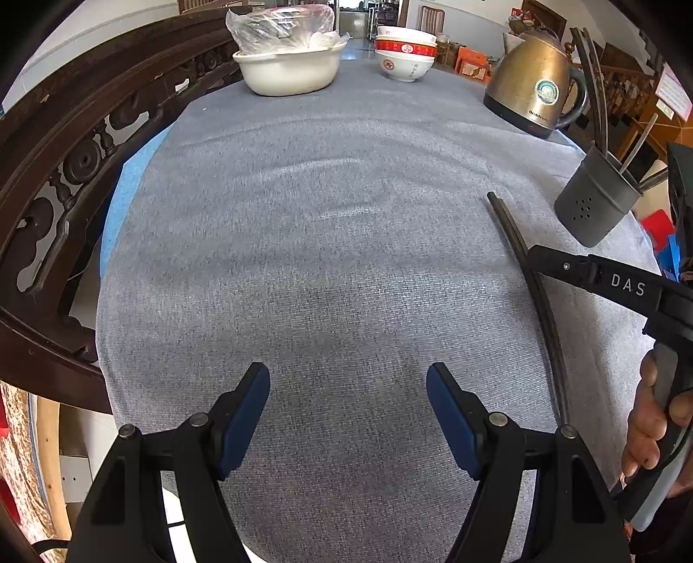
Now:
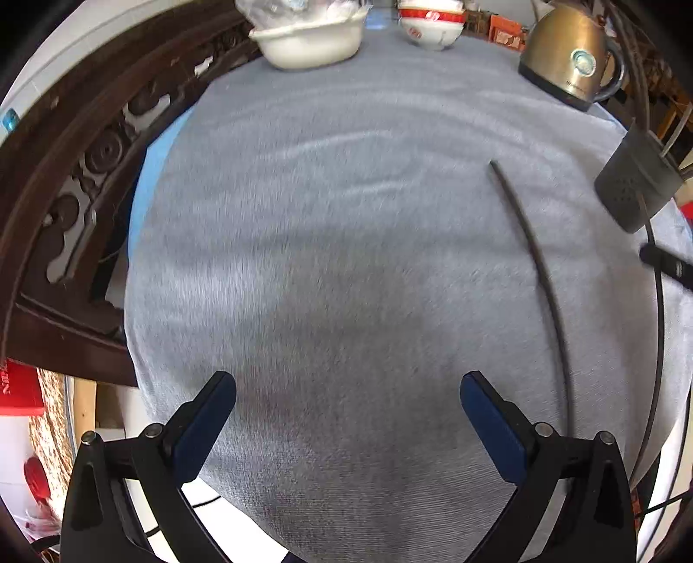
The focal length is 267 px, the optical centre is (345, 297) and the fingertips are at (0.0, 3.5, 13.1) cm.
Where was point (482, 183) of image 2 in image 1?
[448, 208]
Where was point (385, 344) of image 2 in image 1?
[365, 358]
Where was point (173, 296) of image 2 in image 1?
[149, 313]
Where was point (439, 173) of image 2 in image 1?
[409, 198]
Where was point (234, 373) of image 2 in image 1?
[214, 389]
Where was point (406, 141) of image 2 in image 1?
[377, 169]
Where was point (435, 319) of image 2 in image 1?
[411, 333]
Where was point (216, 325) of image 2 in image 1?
[194, 342]
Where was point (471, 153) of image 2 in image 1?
[438, 180]
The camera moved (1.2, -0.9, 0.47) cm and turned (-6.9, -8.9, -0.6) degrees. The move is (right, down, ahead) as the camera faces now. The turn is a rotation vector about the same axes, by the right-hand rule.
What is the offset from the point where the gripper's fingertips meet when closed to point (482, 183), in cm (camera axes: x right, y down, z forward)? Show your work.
In image 1: (448, 208)
Lens distortion: too large to triangulate
Estimated depth: about 17.5 cm
Right of the camera: about 10.7 cm
Down from the camera: about -8.9 cm
Offset = (right, down, depth) - fingertips = (10.7, -8.9, 17.5) - (0.0, 3.5, 13.1) = (10.7, -12.4, 4.4) cm
If I closed now, would that point be between the fingertips? no
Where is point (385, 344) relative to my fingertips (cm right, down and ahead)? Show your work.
In image 1: (365, 358)
Lens distortion: small
With the camera's turn undone = (365, 358) rotated by (6.9, 8.9, 0.6) degrees = (406, 326)
Disparity in x = 406 - 385 = 21 px
Pixels from centre = 406 - 345 = 61 px
Depth = (focal length * move right - pixels from centre * move ahead) / disparity = (267 * 1.2 - 61 * 0.47) / 21 = (320.4 - 28.67) / 21 = 291.73 / 21 = 13.9 cm
Right of the camera = (x - centre x) * depth / focal length = (385 - 345) * 13.9 / 267 = 2.1 cm
Down from the camera = (y - centre y) * depth / focal length = (344 - 297) * 13.9 / 267 = 2.4 cm
Offset = (right, down, depth) - fingertips = (2.1, 2.4, 13.9) - (0.0, 3.5, 13.1) = (2.1, -1.1, 0.8) cm
If I closed now, would that point be between the fingertips? maybe
